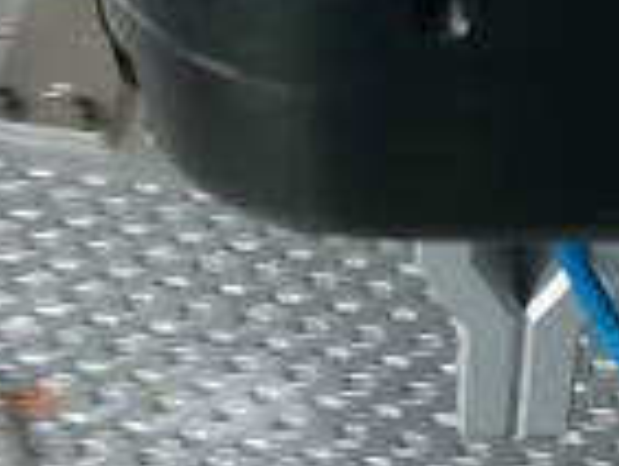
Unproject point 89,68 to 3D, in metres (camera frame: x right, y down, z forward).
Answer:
(-0.084, -0.063, 0.531)

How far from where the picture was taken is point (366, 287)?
0.467 m

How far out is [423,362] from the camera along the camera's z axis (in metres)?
0.445

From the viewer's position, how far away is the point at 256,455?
0.424 metres

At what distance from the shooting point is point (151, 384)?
443 mm

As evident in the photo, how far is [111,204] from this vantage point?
1.624 ft

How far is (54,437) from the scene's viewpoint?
0.431m

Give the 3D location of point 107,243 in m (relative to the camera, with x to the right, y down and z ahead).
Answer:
(-0.071, 0.004, 0.482)

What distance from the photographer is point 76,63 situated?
0.533 meters

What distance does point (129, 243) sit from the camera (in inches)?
18.95

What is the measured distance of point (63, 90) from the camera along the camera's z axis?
20.61 inches
